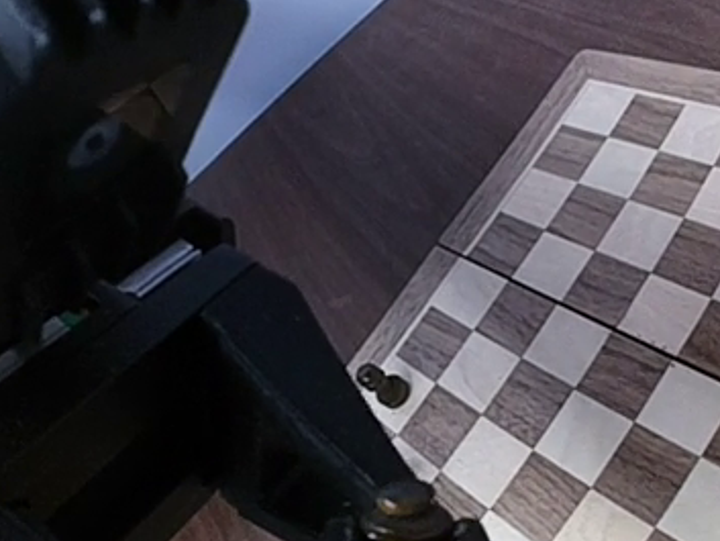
more distant: point (333, 441) or point (588, 462):
point (588, 462)
viewer distance to point (64, 450) (centimeters):
10.5
point (435, 288) to point (282, 56) dist (centimeters):
36.9
